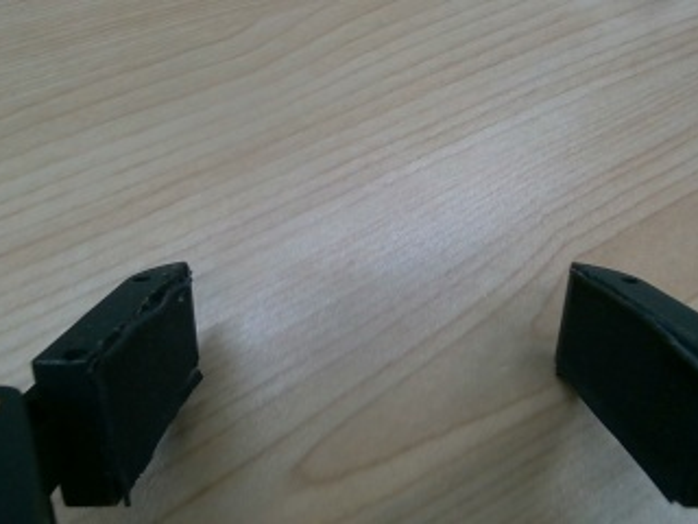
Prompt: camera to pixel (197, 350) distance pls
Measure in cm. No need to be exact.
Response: Somewhere near 10 cm.

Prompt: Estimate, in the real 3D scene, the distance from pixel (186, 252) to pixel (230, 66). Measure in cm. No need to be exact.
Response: My estimate is 7 cm.

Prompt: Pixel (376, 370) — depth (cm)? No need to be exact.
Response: It's 10 cm away.

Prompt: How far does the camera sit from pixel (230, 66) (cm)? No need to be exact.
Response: It's roughly 15 cm from the lens.

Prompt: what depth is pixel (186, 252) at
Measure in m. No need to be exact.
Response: 0.11 m or so.

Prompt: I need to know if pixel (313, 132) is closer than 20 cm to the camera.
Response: Yes

